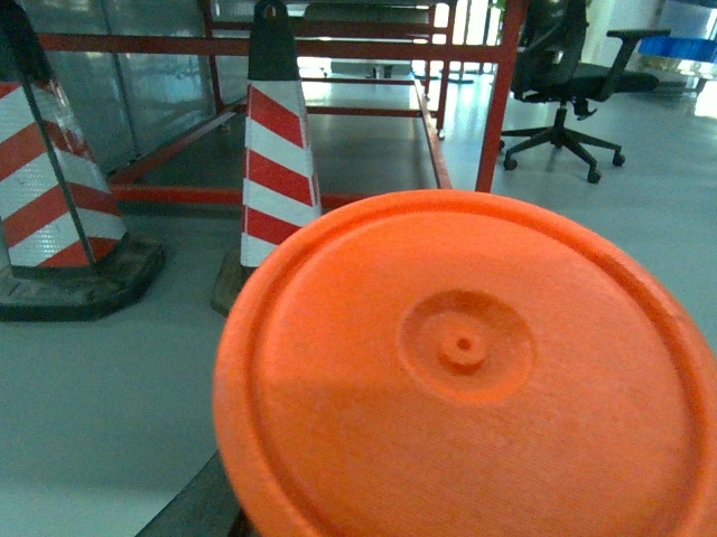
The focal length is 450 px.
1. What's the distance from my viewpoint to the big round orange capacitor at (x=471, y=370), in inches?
Approximately 3.0 inches.
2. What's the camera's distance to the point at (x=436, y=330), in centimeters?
Around 8.2 centimeters.
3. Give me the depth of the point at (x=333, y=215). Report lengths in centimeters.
About 8.0 centimeters.
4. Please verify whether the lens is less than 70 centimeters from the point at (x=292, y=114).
no
